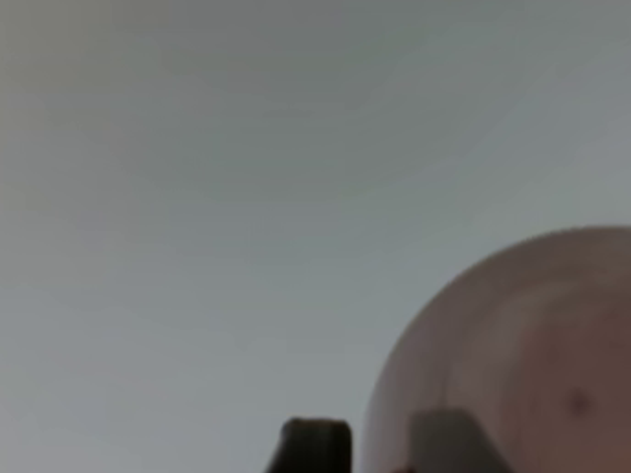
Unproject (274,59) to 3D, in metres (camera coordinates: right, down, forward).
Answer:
(-0.010, -0.043, 0.273)

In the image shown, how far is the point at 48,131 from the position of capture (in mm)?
275

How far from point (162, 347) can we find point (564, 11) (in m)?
0.13

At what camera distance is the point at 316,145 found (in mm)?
277

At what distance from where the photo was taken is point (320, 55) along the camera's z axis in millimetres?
273

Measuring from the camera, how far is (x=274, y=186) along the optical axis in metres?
0.28

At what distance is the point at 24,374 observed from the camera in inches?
11.21

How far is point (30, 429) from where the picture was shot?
287 millimetres

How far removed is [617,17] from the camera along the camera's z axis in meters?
0.27

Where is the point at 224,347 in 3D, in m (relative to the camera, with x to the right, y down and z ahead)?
(-0.023, 0.028, 0.284)

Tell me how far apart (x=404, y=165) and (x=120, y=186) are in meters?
0.07

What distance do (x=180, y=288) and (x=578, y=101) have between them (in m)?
0.11

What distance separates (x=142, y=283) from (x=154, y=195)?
0.02 m

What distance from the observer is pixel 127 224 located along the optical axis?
0.915ft

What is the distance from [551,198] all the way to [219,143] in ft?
0.28

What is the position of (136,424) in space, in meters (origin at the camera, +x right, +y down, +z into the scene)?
(-0.045, 0.047, 0.287)

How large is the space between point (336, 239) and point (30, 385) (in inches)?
3.35

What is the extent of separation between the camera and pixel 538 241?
28.1 cm
